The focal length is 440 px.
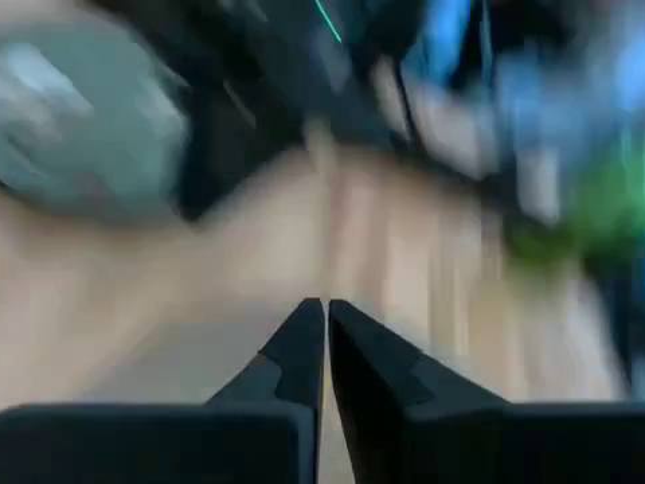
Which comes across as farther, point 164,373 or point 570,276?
point 570,276

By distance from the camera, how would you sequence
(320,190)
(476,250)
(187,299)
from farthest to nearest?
(476,250) → (320,190) → (187,299)

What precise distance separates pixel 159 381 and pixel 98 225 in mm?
111

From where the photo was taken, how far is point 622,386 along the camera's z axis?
420 mm

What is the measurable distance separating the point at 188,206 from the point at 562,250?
0.383 meters

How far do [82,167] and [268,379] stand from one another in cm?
27.4

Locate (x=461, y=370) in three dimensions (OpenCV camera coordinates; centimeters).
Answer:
(10.7, 10.0, 34.5)

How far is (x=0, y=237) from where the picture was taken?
9.56 inches

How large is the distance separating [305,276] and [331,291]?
0.023 meters

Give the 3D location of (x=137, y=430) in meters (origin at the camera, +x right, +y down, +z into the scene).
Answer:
(-0.014, 0.015, 0.032)

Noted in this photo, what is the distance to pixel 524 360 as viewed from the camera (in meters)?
0.382

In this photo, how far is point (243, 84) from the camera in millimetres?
230

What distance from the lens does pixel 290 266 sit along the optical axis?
326mm

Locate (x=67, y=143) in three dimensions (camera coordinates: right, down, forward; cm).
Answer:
(-17.7, -6.9, 28.9)

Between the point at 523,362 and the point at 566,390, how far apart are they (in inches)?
1.81

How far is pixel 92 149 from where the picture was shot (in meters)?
0.294

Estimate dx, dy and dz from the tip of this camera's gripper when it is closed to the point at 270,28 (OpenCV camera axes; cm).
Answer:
(-2.8, -12.4, 10.2)

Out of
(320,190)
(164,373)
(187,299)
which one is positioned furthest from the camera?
(320,190)

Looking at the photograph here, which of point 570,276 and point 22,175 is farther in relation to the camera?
point 570,276

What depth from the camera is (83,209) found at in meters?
0.276

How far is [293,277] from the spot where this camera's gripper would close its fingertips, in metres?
0.214

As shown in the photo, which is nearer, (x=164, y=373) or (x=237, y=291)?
(x=164, y=373)

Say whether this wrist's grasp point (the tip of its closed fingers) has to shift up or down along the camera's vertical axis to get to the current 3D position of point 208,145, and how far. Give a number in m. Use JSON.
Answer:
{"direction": "up", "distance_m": 0.073}

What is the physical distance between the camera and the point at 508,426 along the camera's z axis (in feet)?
0.125

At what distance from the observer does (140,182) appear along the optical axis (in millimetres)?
293

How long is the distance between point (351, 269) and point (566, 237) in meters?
0.236

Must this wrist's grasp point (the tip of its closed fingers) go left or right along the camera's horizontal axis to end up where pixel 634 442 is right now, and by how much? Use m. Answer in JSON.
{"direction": "right", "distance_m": 0.023}
